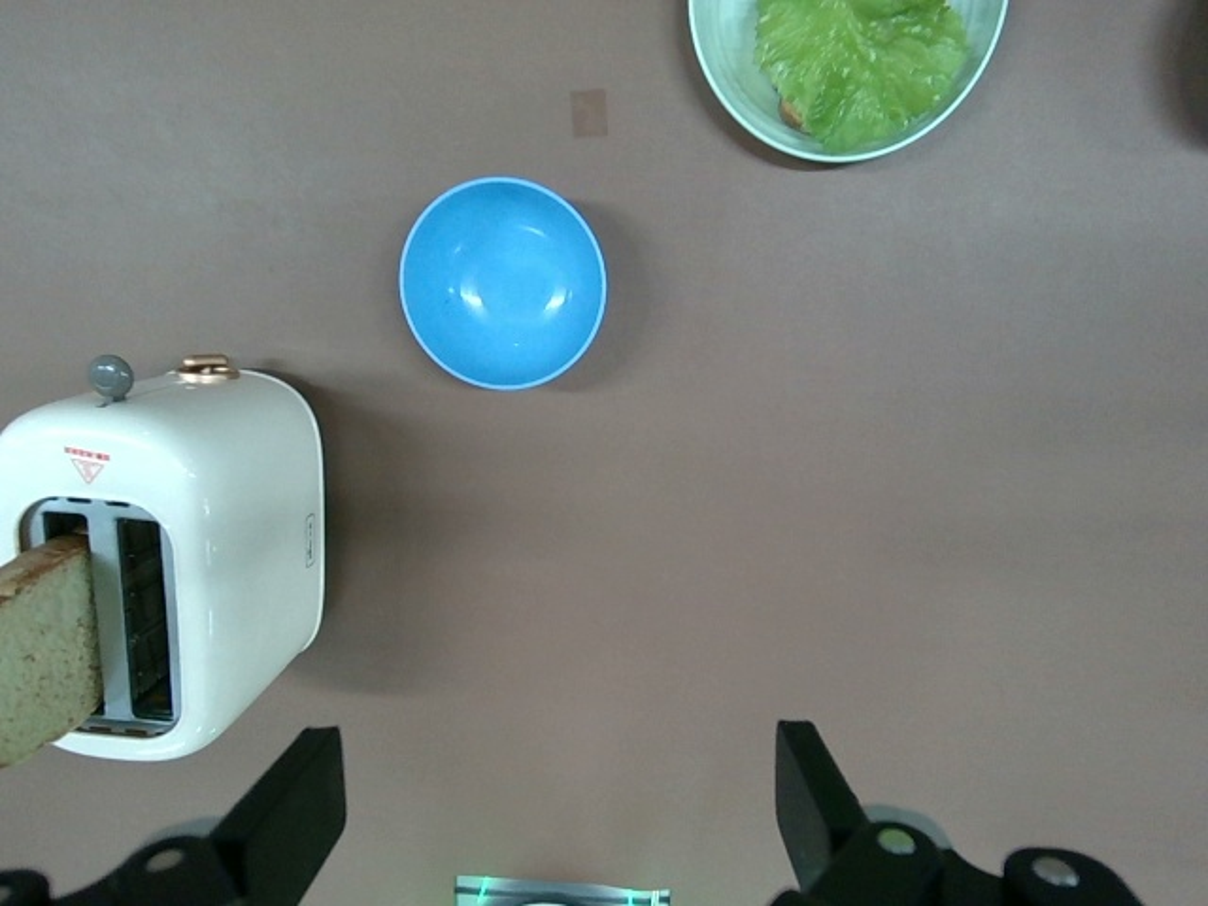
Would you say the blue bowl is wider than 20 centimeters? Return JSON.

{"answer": false}

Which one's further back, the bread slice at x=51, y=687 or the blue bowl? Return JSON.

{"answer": "blue bowl"}

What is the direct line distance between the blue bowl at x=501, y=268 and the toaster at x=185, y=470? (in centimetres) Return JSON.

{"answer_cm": 23.7}

